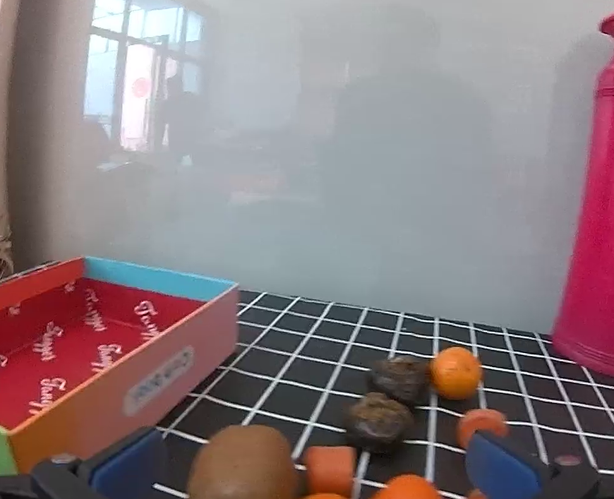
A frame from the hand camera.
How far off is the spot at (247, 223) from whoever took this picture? about 56.7 cm
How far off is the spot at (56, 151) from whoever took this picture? about 62.1 cm
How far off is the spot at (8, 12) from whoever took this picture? about 52.4 cm
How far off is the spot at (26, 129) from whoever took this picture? about 62.8 cm
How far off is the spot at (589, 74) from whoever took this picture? about 44.1 cm
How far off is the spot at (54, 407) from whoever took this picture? about 17.2 cm
